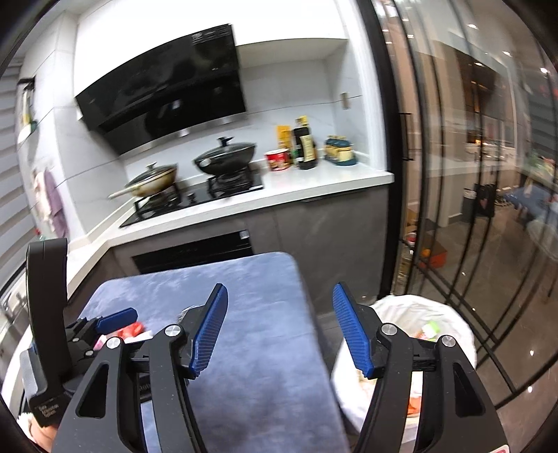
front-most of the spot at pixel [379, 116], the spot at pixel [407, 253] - the spot at pixel [379, 116]
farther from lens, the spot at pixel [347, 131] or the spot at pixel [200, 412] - the spot at pixel [347, 131]
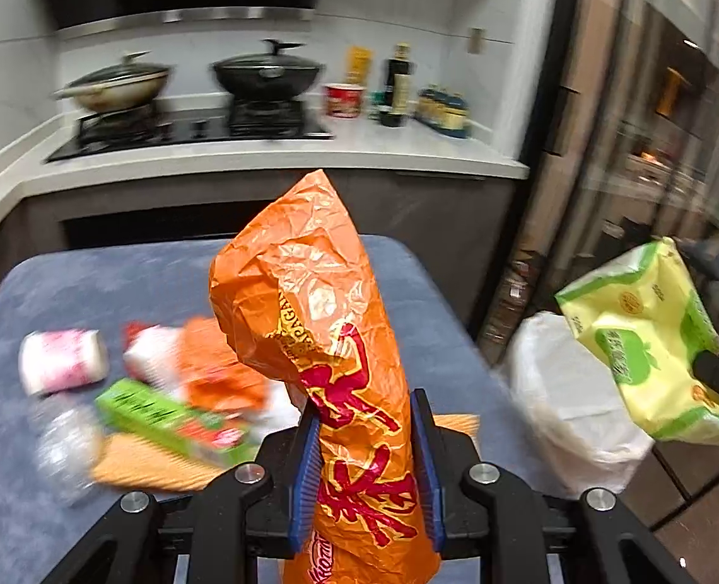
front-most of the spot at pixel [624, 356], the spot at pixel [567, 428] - the spot at pixel [624, 356]
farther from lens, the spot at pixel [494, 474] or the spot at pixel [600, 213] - the spot at pixel [600, 213]
